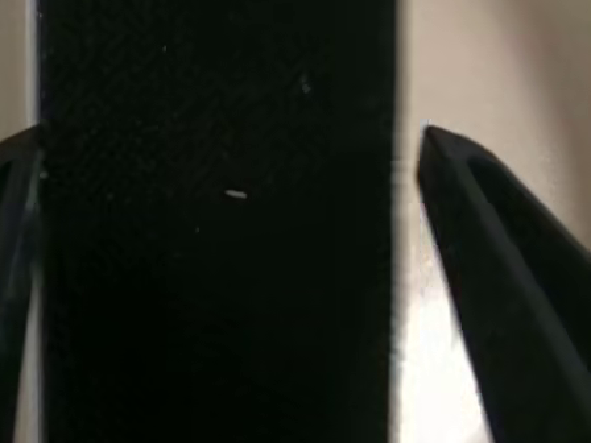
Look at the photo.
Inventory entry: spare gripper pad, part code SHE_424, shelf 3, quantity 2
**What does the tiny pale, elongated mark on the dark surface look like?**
A small speck of lint or debris

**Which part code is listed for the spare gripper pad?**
SHE_424

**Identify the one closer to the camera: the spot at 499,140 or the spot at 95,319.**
The spot at 95,319

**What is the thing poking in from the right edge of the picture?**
A gripper finger

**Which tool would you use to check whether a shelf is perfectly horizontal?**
A spirit level

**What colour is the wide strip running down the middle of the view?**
Black

